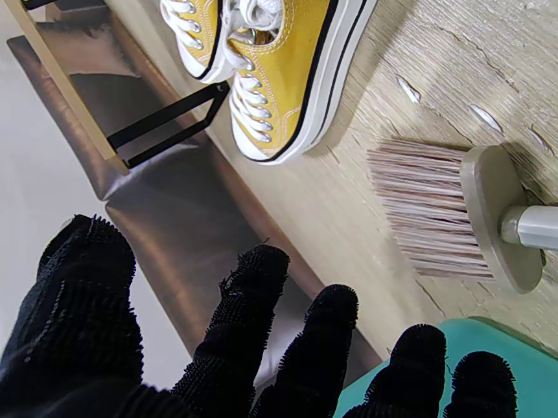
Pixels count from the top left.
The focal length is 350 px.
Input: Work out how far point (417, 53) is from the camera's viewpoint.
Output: It's roughly 0.173 m from the lens.
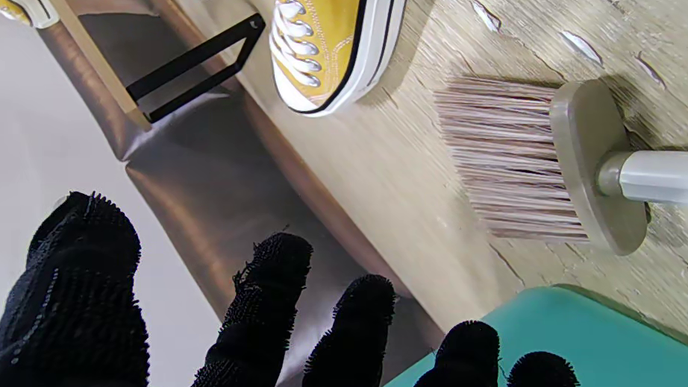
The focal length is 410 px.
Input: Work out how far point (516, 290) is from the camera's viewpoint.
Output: It's roughly 0.295 m from the lens.
